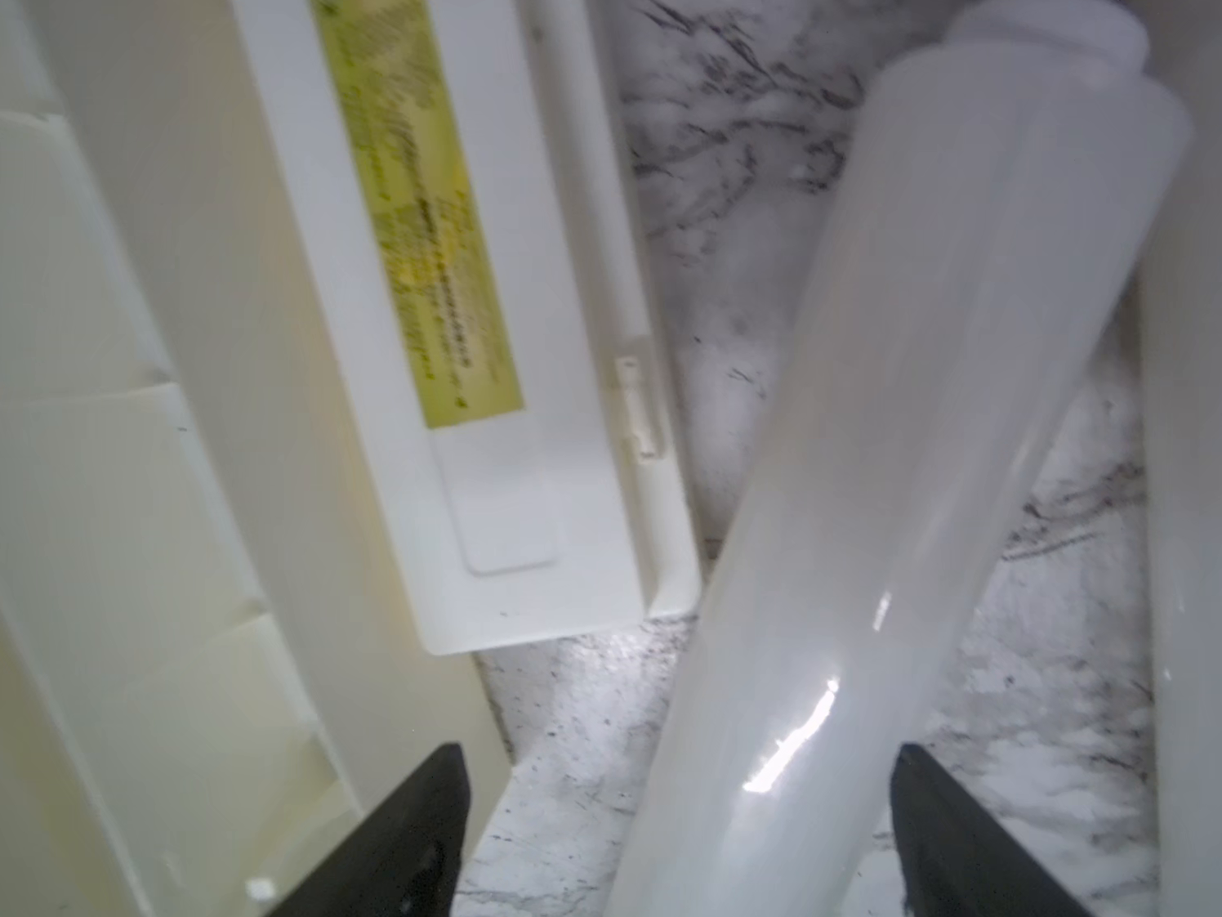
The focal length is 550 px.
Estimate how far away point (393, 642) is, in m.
0.161
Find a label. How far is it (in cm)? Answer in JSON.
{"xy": [378, 43], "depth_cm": 13.0}
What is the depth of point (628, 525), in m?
0.150
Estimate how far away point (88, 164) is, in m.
0.107
